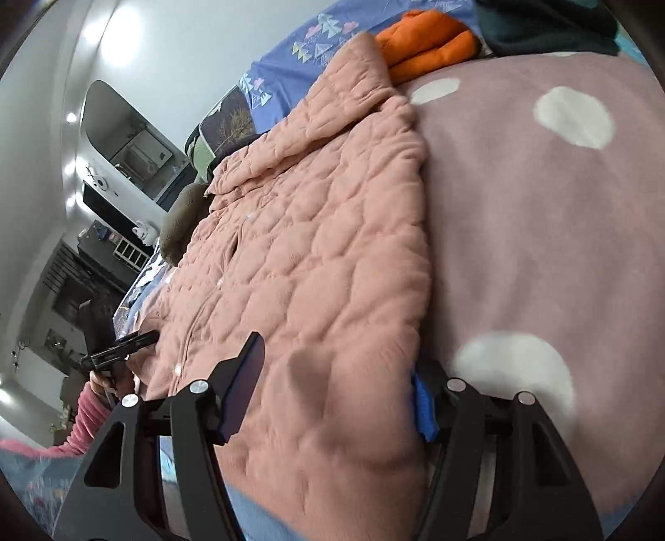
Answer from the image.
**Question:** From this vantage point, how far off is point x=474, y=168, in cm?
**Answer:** approx. 13.9 centimetres

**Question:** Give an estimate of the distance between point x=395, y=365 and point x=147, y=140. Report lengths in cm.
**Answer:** approx. 448.3 centimetres

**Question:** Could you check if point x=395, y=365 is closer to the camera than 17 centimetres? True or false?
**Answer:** true

